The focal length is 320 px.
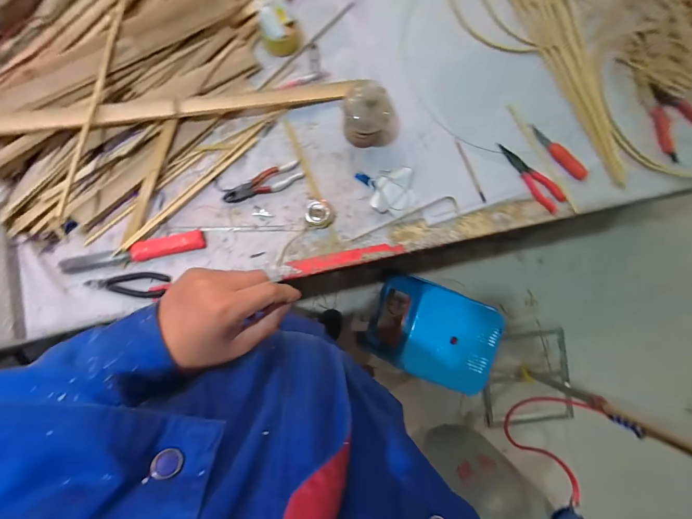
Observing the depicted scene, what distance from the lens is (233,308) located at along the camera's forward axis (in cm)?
26.9

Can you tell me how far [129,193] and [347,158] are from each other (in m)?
0.459

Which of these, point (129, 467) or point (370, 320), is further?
point (370, 320)

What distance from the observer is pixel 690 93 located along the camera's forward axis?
0.826 meters

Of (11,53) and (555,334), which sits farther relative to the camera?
(555,334)

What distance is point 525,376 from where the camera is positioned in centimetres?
139.9

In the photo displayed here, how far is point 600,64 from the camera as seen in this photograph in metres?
0.719

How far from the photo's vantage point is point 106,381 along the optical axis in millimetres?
246

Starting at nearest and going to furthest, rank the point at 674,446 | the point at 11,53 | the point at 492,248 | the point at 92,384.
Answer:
the point at 92,384 < the point at 11,53 < the point at 674,446 < the point at 492,248

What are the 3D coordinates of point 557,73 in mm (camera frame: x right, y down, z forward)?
(475, -419, 718)

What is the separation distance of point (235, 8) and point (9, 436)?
81.4 cm

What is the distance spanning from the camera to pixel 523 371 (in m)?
1.403

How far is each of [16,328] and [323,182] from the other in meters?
0.664

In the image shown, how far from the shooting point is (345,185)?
70.4 cm

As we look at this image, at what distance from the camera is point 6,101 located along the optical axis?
2.040ft

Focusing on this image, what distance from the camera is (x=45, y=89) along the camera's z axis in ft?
2.060

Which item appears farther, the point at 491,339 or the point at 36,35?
the point at 491,339

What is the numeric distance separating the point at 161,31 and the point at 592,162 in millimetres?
967

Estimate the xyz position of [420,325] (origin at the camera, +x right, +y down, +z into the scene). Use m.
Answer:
(0.218, 0.192, 0.935)

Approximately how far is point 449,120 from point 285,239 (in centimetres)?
46.5

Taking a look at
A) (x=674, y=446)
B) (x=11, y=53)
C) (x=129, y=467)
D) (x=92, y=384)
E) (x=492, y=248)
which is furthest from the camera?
(x=492, y=248)

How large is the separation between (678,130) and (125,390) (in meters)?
1.212

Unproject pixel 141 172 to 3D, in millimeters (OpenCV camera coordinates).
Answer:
(-424, -179, 662)
